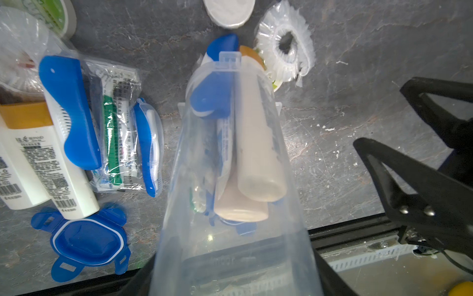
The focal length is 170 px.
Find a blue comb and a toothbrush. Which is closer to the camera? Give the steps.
Blue comb: pixel (72, 113), depth: about 14.3 cm
Toothbrush: pixel (150, 146), depth: about 17.8 cm
Depths: 14.3 < 17.8
Answer: blue comb
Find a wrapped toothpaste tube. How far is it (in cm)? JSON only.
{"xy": [118, 143], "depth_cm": 16.3}
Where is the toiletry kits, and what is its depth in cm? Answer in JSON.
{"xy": [84, 143], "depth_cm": 15.6}
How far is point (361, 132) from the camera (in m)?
0.228
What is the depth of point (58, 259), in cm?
22.0
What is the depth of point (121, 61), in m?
0.155
